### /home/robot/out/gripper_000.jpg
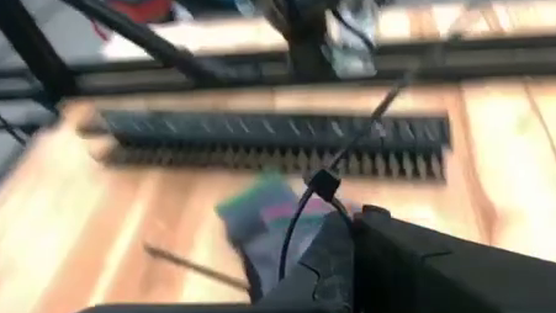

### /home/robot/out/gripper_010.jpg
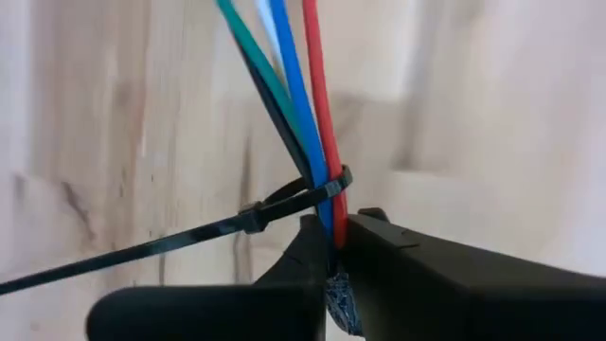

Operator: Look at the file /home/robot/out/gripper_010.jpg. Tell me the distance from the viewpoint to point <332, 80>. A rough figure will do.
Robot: Roughly 0.14 metres.
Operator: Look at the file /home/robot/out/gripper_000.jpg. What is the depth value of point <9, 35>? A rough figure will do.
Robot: 0.53 metres or so.
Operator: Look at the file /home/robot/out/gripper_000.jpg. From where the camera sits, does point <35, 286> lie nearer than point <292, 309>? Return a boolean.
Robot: false
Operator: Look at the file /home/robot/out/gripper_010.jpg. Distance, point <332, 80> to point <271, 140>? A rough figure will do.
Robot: ~0.04 metres
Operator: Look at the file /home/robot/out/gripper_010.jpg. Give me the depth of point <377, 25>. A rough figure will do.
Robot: The camera is 0.14 metres from point <377, 25>.
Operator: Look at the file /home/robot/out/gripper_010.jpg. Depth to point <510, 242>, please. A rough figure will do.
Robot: Point <510, 242> sits about 0.15 metres away.
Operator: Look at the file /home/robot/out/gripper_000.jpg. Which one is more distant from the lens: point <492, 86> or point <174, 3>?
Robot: Point <174, 3>, by depth.
